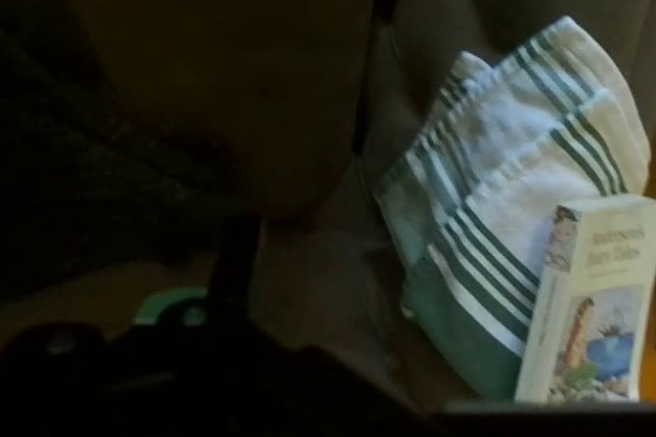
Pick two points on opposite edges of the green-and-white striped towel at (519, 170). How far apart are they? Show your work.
Real span ~ 27.1 cm
Edges: (420, 326), (599, 46)
Span in the image = sqrt((599 - 420)**2 + (326 - 46)**2) = 332 px
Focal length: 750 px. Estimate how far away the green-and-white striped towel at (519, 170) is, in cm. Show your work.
Distance = focal length * real span / span in the image = 750 * 27.1 / 332 = 61.2 cm
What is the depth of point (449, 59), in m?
0.726
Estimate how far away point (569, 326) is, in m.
0.582
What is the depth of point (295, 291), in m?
0.753
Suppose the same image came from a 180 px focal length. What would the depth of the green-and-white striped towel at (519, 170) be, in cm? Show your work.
Distance = focal length * real span / span in the image = 180 * 27.1 / 332 = 14.7 cm
